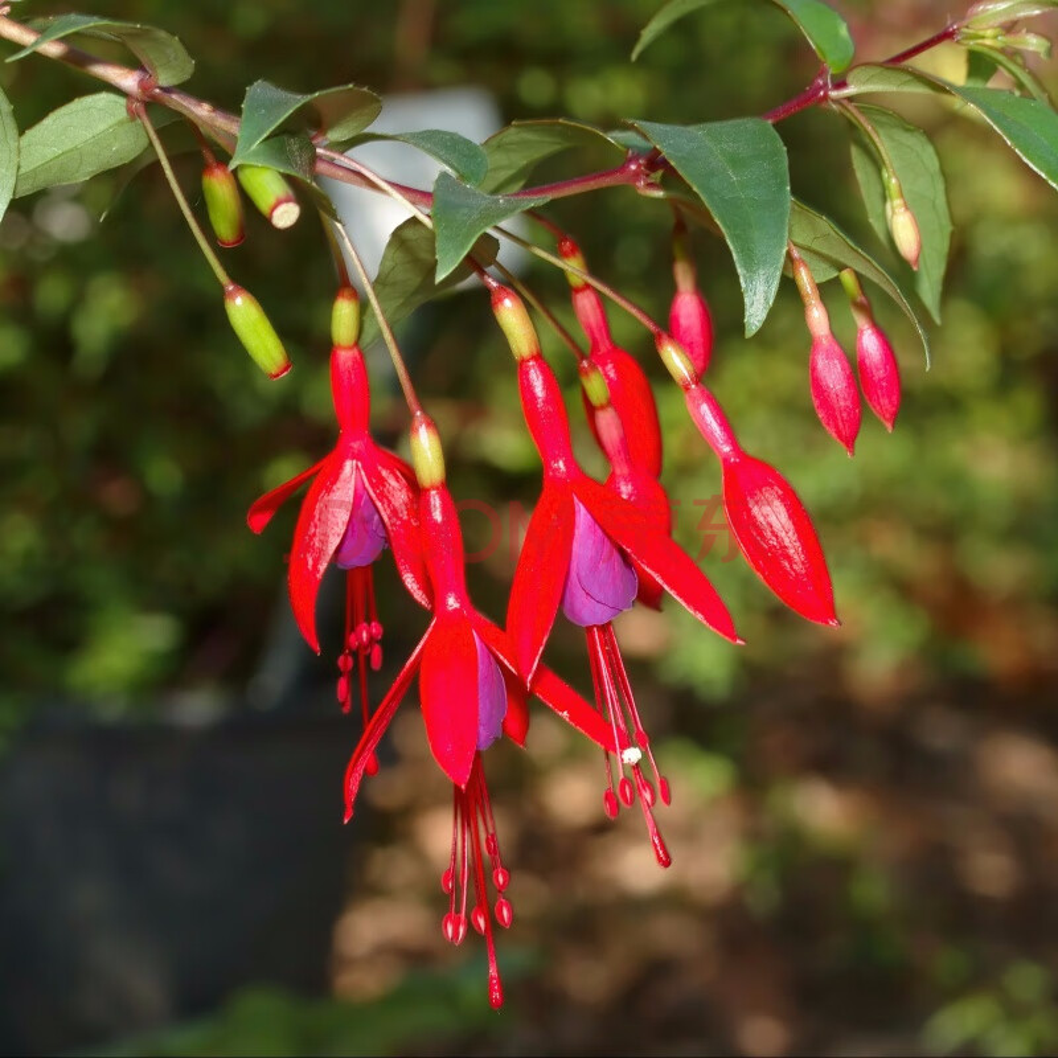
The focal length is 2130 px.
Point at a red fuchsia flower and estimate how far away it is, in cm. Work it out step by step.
Location: (464, 710)
Edge pixels: (421, 413), (492, 1004)
Apparent size = √((492 - 421)² + (1004 - 413)²) = 595 px
True size ≈ 7.2 cm
Depth = focal length × true size / apparent size = 2130 × 7.2 / 595 = 25.8 cm
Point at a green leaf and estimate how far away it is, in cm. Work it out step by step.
Location: (737, 195)
Edge pixels: (708, 126), (774, 298)
Apparent size = √((774 - 708)² + (298 - 126)²) = 184 px
True size ≈ 2.0 cm
Depth = focal length × true size / apparent size = 2130 × 2.0 / 184 = 23.2 cm
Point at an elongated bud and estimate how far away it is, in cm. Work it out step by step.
Location: (766, 516)
Edge pixels: (692, 386), (827, 622)
Apparent size = √((827 - 692)² + (622 - 386)²) = 272 px
True size ≈ 3.2 cm
Depth = focal length × true size / apparent size = 2130 × 3.2 / 272 = 25.1 cm
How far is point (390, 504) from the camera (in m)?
0.265
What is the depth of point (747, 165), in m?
0.237
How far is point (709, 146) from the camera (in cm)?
24.0
